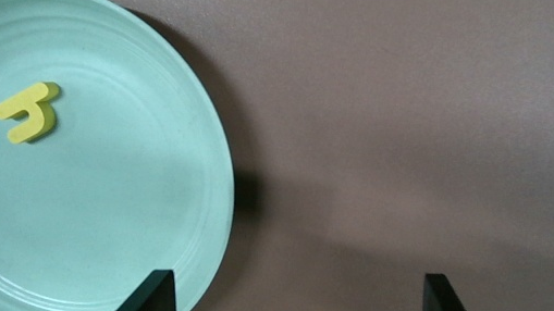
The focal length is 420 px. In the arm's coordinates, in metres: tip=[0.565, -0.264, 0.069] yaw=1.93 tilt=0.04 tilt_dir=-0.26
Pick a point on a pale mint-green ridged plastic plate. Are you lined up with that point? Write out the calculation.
Pale mint-green ridged plastic plate: pixel (121, 195)
Where the gripper would land: (311, 227)
Offset right in the picture ≈ -0.106 m
Offset up in the picture ≈ 0.021 m
Picture right, in the arm's axes = (cos(yaw), sin(yaw)) = (cos(1.93), sin(1.93)) = (-0.352, 0.936)
Picture up, in the arm's axes = (-sin(yaw), cos(yaw)) = (-0.936, -0.352)
Move = offset right × picture right + offset up × picture up = -0.106 × (-0.352, 0.936) + 0.021 × (-0.936, -0.352) = (0.018, -0.107) m
Target = tip + move = (0.565, -0.264) + (0.018, -0.107) = (0.583, -0.371) m
Distance to move = √(0.018² + (-0.107)²) = 0.109 m
Lined up (within 0.02 m)? 0.109 ≥ 0.02, so no
